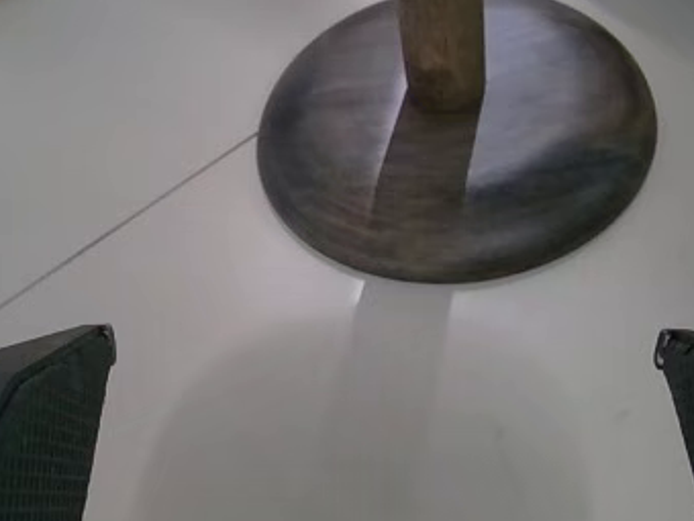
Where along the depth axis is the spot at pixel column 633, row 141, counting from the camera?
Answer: 270 mm
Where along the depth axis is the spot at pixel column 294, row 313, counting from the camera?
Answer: 253 mm
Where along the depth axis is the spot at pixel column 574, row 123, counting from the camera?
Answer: 275 mm
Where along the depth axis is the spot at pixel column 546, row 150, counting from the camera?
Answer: 270 mm
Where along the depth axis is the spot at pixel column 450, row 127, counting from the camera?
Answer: 279 mm
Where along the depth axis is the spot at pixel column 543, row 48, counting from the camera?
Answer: 299 mm
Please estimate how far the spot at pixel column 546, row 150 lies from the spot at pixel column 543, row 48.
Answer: 51 mm
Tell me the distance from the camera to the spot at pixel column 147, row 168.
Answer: 300 mm
